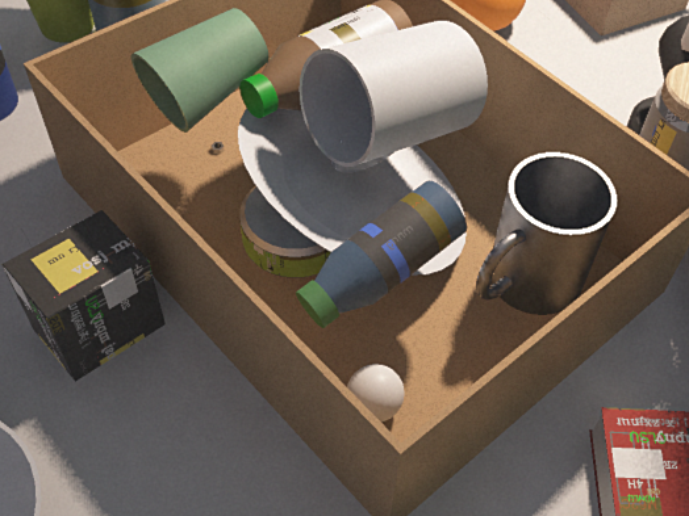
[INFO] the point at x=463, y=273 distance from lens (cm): 69.1
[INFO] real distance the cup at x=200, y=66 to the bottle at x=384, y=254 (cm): 19.4
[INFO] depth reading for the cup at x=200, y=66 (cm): 63.2
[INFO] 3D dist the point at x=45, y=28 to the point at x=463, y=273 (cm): 45.6
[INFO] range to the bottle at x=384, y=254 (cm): 57.1
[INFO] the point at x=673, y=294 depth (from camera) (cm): 68.6
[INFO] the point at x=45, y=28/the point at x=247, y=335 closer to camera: point at x=247, y=335
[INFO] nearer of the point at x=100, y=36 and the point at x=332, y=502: point at x=332, y=502
